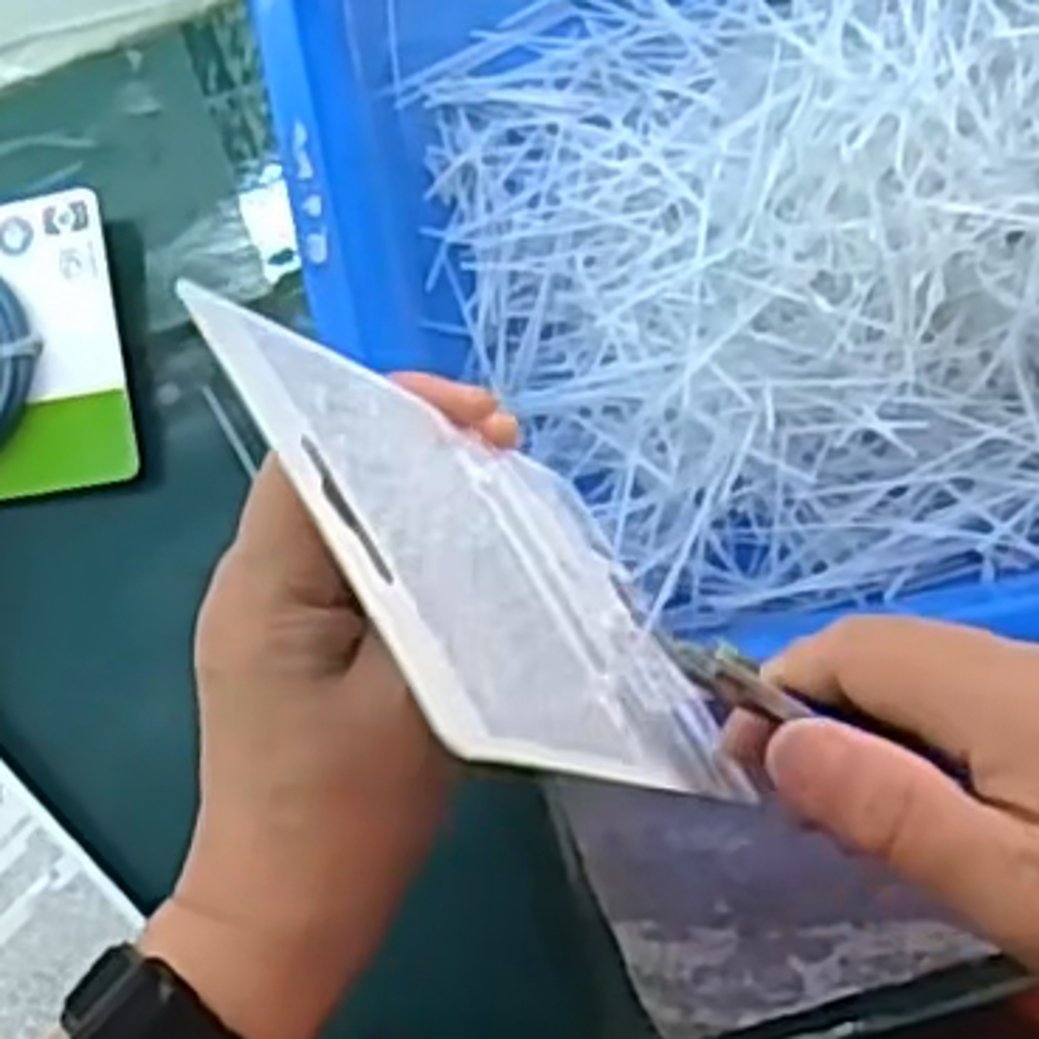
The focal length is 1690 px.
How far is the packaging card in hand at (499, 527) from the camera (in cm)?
34.3
